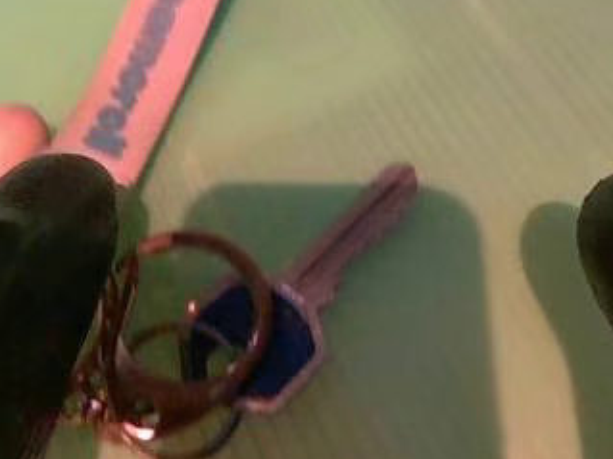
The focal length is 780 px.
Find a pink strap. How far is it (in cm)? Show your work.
Pixel: (114, 125)
Edges: (116, 29), (191, 67)
Apparent size = sqrt((191 - 116)^2 + (67 - 29)^2) = 84 px
Physical size ≈ 1.5 cm
Depth = focal length * physical size / apparent size = 780 * 1.5 / 84 = 13.9 cm
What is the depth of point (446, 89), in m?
0.150
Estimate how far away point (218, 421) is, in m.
0.114
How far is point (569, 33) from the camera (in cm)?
15.8
